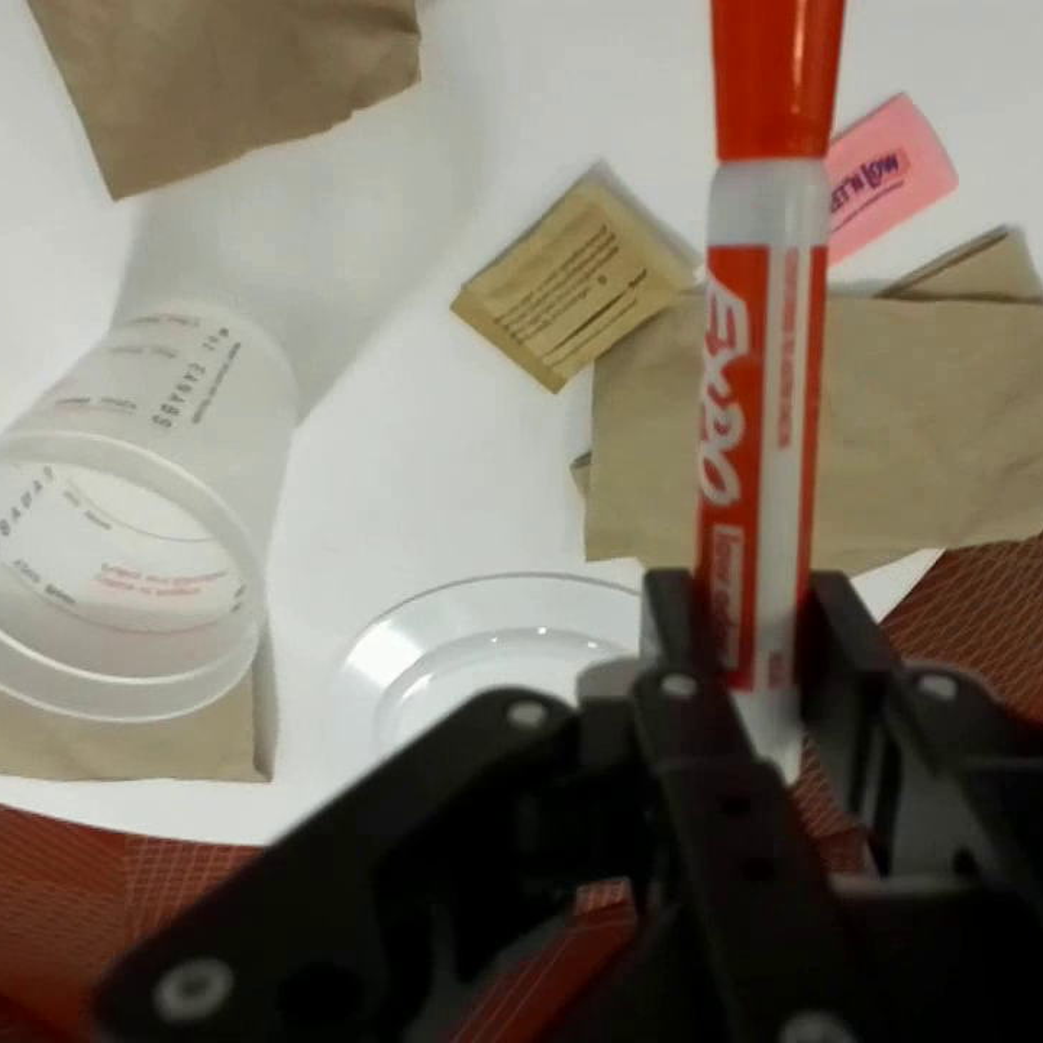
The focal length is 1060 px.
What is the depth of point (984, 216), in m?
0.33
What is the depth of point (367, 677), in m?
0.46
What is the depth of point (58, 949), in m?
1.11
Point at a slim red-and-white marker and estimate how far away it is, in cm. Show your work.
Position in the image: (738, 577)
Edges: (702, 384), (817, 388)
Size in the image = sqrt((817 - 702)^2 + (388 - 384)^2) = 115 px
Actual size: about 1.6 cm
Depth = focal length * actual size / size in the image = 1060 * 1.6 / 115 = 14.7 cm
